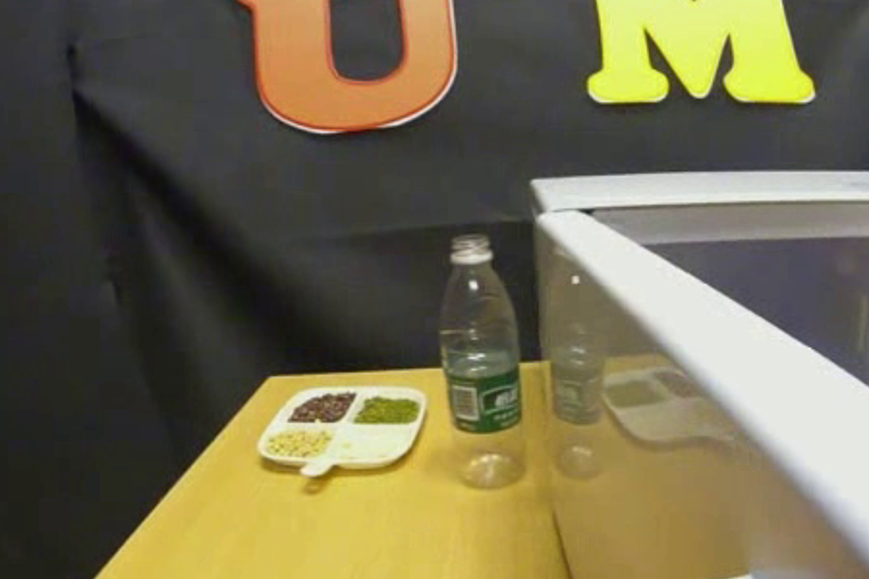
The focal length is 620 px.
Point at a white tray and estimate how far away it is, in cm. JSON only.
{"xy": [364, 444], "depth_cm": 54.5}
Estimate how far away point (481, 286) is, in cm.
45.1
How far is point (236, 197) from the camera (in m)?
0.74
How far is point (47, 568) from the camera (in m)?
0.60
